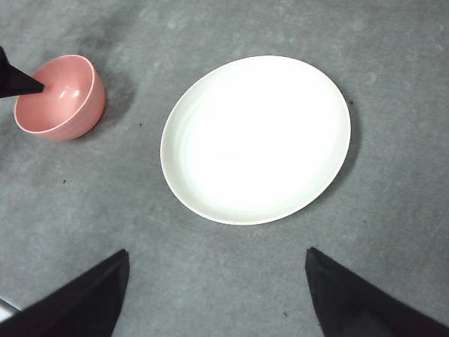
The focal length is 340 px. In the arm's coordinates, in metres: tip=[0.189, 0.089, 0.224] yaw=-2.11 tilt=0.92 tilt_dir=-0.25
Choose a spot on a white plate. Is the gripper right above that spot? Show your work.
White plate: pixel (256, 138)
Where the gripper would land: (297, 320)
Error right in the picture ≈ -0.022 m
Error up in the picture ≈ 0.185 m
Picture right, in the arm's axes = (cos(yaw), sin(yaw)) = (cos(-2.11), sin(-2.11)) = (-0.513, -0.858)
Picture up, in the arm's axes = (-sin(yaw), cos(yaw)) = (0.858, -0.513)
Move = error right · picture right + error up · picture up = -0.022 · (-0.513, -0.858) + 0.185 · (0.858, -0.513) = (0.170, -0.076) m
Target = tip + move = (0.189, 0.089) + (0.170, -0.076) = (0.359, 0.013) m
Distance to move = √(0.170² + (-0.076)²) = 0.186 m
Lined up (within 0.02 m)? 0.186 ≥ 0.02, so no
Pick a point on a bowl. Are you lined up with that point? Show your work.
Bowl: pixel (61, 112)
Where the gripper would land: (297, 320)
Error right in the picture ≈ -0.293 m
Error up in the picture ≈ 0.276 m
Picture right, in the arm's axes = (cos(yaw), sin(yaw)) = (cos(-2.11), sin(-2.11)) = (-0.513, -0.858)
Picture up, in the arm's axes = (-sin(yaw), cos(yaw)) = (0.858, -0.513)
Move = error right · picture right + error up · picture up = -0.293 · (-0.513, -0.858) + 0.276 · (0.858, -0.513) = (0.387, 0.110) m
Target = tip + move = (0.189, 0.089) + (0.387, 0.110) = (0.576, 0.199) m
Distance to move = √(0.387² + 0.110²) = 0.402 m
Lined up (within 0.02 m)? 0.402 ≥ 0.02, so no
